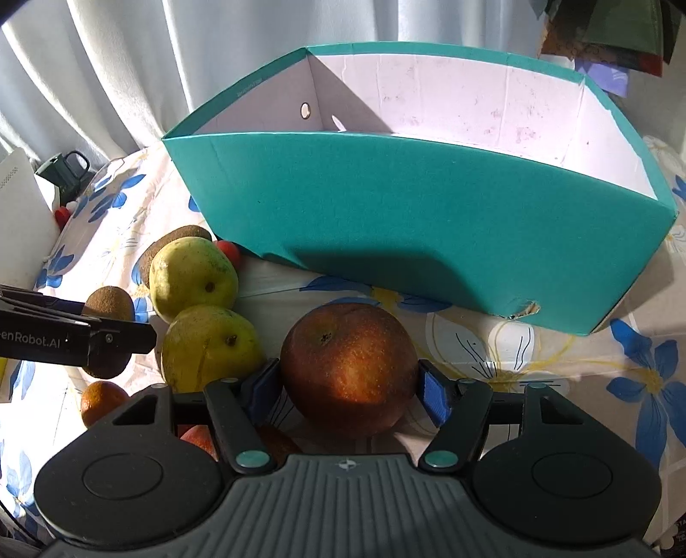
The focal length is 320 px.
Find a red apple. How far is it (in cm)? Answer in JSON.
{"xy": [348, 359], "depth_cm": 11.0}
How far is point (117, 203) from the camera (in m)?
0.35
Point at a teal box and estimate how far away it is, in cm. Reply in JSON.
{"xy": [475, 179], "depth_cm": 11.5}
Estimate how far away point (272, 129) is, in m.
0.27
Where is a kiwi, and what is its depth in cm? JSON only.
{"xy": [144, 258], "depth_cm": 22.1}
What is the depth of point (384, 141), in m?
0.12
